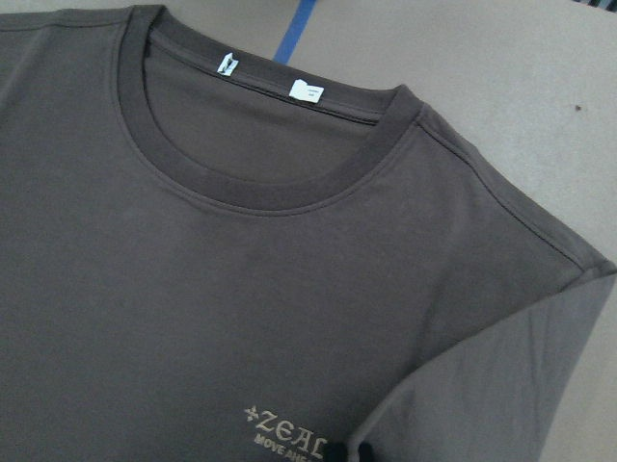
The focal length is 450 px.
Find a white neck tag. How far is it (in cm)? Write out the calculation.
Position in the image: (303, 91)
Edges: (292, 87), (319, 97)
Size in pixels = sqrt((319 - 292)^2 + (97 - 87)^2) = 29 px
True size ≈ 1.8 cm
Depth = focal length * true size / size in pixels = 450 * 1.8 / 29 = 27.9 cm
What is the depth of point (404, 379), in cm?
23.6
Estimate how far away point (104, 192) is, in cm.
26.9
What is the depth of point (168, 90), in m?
0.287
